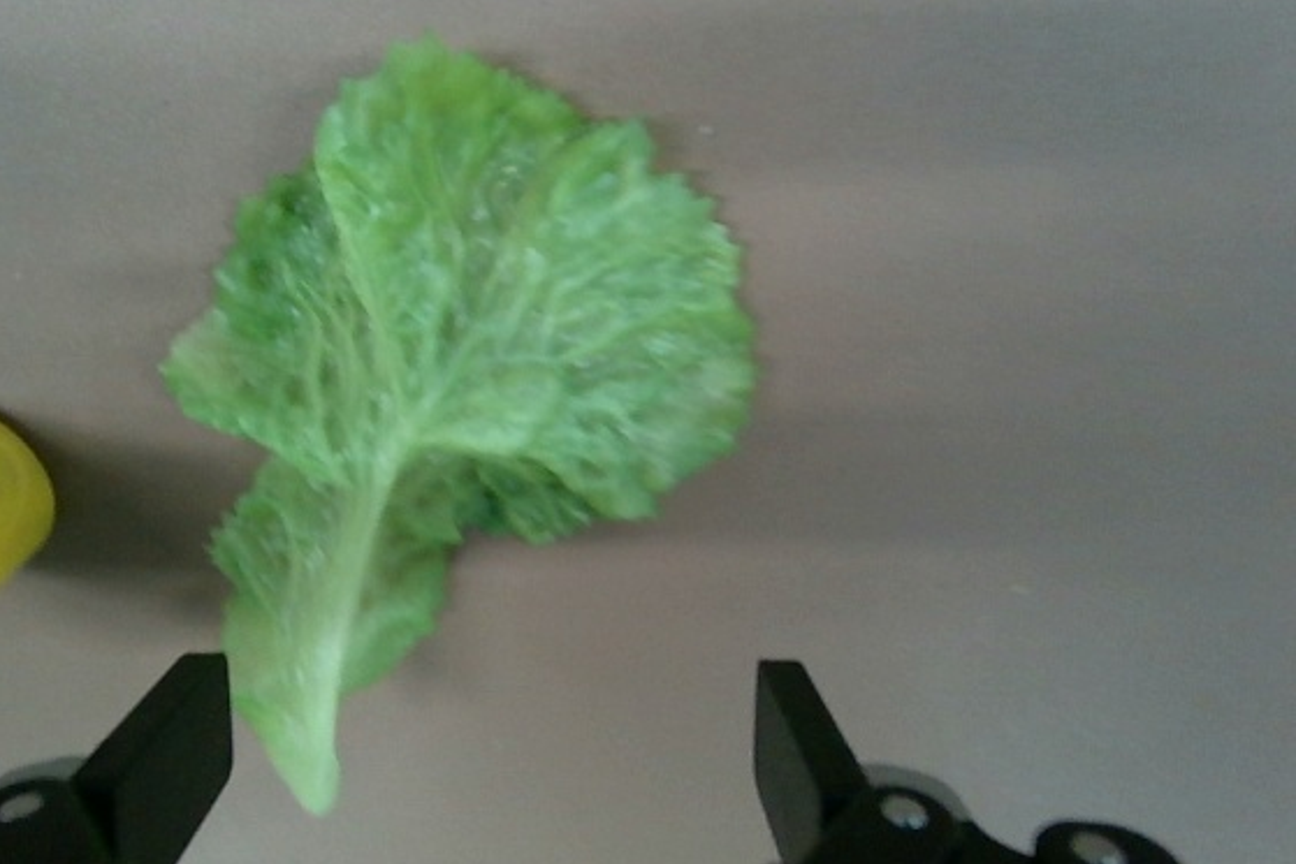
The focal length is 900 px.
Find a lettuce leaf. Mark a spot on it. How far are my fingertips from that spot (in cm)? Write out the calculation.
Where the fingertips would meet: pixel (501, 680), depth ~ 16.4 cm
Lettuce leaf: pixel (474, 364), depth ~ 18.8 cm
Ahead = object depth - fingertip depth = 18.8 - 16.4 = 2.4 cm
Right of the fingertips ~ -0.7 cm
Down from the fingertips ~ -5.7 cm
Straight-line distance = sqrt(ahead**2 + right**2 + down**2) = sqrt(2.4**2 + (-0.7)**2 + (-5.7)**2) = 6.2 cm
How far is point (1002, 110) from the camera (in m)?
0.18
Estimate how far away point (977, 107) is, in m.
0.18
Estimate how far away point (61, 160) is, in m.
0.19
